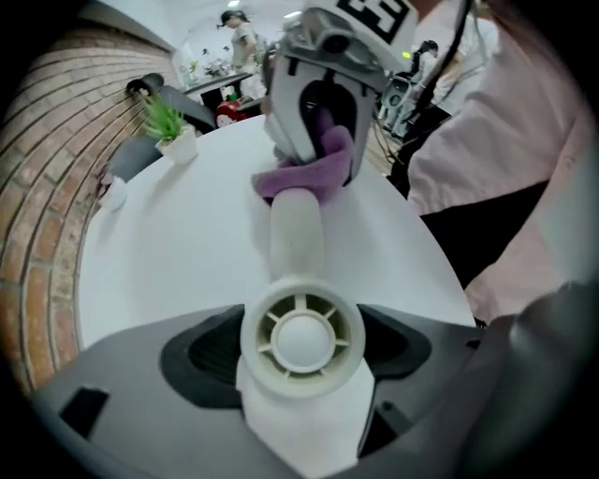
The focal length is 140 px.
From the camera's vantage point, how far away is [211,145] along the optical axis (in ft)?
0.625

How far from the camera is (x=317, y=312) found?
86 millimetres

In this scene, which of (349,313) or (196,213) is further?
(196,213)

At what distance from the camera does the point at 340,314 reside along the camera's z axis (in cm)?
7.9

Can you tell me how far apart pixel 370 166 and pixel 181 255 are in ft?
0.837

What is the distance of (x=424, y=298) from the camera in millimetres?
108

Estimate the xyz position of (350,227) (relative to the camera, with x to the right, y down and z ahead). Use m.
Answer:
(0.050, -0.010, 0.136)

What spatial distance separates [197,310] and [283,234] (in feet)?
0.342

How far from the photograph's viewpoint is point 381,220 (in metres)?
0.140

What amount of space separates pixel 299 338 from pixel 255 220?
10.9cm

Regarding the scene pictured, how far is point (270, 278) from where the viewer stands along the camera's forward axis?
116 millimetres

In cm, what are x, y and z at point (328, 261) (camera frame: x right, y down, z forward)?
(2.5, 2.1, 12.3)

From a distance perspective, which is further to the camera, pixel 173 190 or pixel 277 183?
pixel 173 190

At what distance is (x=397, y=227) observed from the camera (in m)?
0.137

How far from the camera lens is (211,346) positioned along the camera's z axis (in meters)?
0.054

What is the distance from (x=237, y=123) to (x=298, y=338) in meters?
0.341

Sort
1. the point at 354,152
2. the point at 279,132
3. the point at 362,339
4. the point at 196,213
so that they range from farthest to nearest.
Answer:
1. the point at 196,213
2. the point at 354,152
3. the point at 279,132
4. the point at 362,339

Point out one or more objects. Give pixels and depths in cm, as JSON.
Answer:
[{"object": "small white hand-held fan", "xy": [302, 336], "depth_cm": 7.2}]
